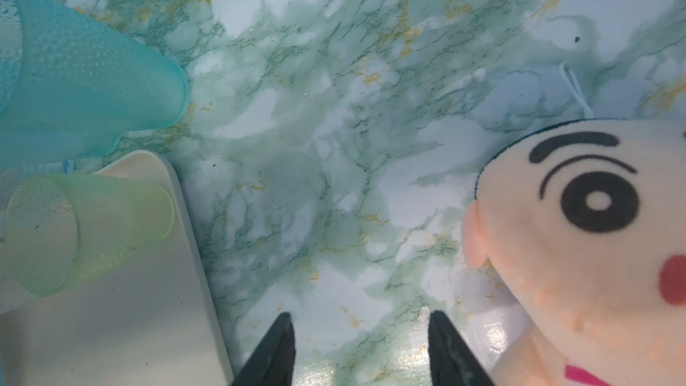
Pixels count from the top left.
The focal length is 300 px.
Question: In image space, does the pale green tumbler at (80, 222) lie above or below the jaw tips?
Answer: above

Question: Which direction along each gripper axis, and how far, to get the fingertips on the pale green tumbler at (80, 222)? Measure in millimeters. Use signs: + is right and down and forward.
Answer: (-170, 32, 90)

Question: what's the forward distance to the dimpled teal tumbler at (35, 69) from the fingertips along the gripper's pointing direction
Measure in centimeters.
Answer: 10.2

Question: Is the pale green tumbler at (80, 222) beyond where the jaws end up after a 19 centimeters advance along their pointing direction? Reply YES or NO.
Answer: NO

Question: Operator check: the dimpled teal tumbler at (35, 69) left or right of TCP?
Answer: left

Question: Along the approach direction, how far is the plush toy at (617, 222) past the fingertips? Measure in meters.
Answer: 0.021

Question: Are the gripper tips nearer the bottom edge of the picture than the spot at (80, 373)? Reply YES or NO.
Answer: NO

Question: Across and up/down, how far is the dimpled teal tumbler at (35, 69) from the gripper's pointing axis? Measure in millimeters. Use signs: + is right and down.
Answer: (-168, -53)

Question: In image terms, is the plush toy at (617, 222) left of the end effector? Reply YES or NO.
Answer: NO

